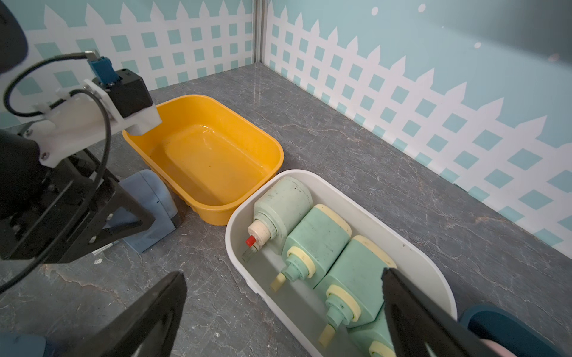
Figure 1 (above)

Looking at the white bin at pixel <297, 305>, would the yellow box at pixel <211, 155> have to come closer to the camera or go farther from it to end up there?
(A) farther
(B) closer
B
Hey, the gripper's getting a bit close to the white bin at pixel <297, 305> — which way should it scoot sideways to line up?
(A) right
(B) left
A
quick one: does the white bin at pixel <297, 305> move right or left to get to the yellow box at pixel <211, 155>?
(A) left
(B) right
A
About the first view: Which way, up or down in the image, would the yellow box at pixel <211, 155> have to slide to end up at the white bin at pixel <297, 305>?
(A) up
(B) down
B
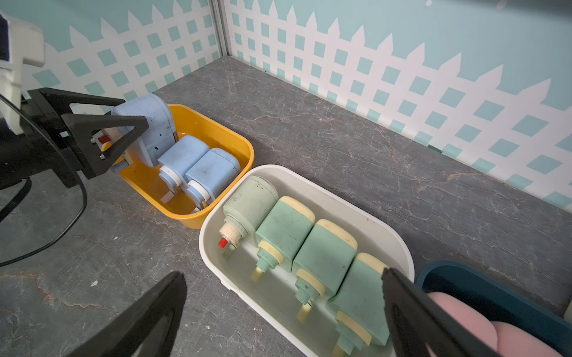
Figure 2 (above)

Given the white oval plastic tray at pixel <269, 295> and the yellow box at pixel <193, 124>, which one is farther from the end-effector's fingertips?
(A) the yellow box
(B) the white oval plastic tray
A
